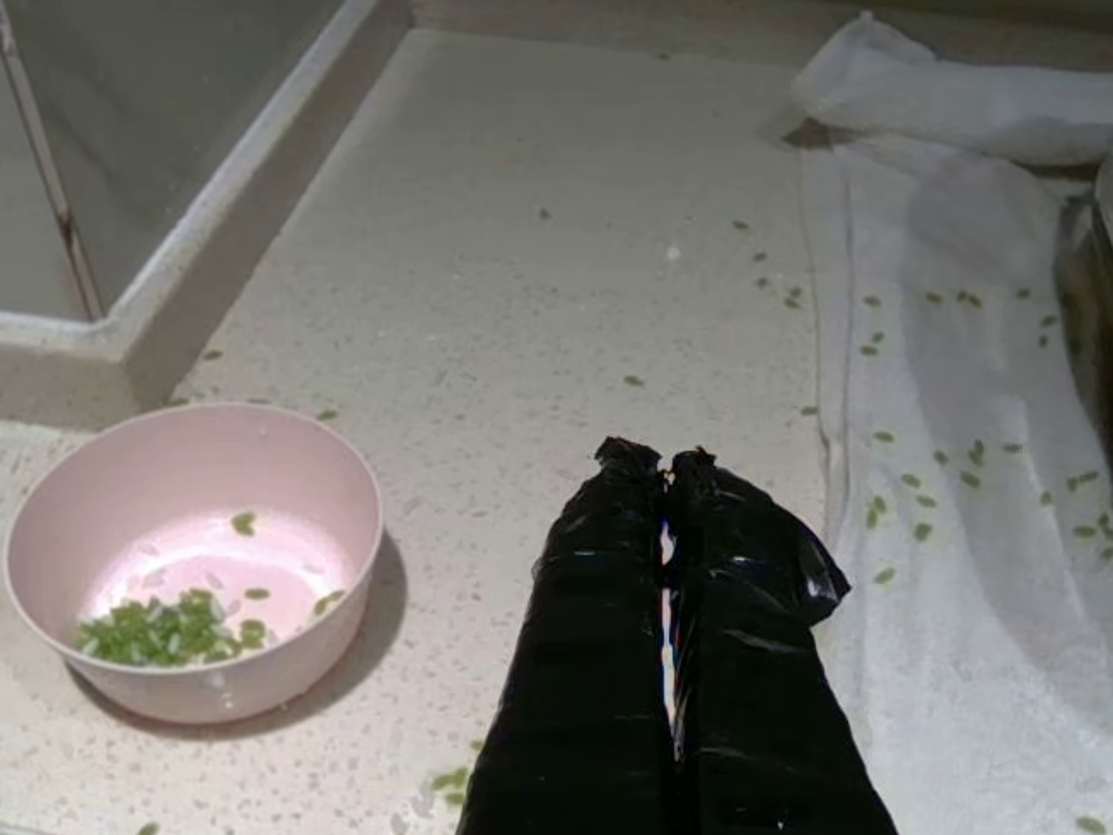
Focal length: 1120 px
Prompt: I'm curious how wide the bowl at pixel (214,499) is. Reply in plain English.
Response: The breadth of the bowl at pixel (214,499) is about 11.7 cm.

